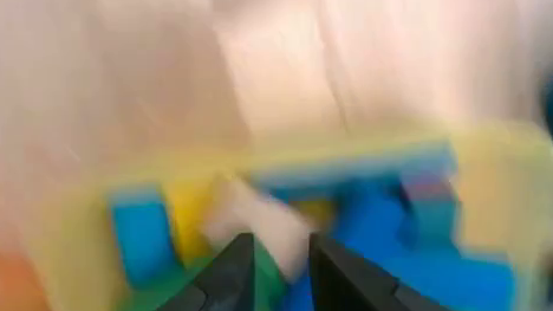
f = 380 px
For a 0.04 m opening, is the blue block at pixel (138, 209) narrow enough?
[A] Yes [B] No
A
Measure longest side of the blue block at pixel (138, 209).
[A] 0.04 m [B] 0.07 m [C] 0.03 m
A
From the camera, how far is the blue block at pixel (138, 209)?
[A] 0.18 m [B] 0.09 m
A
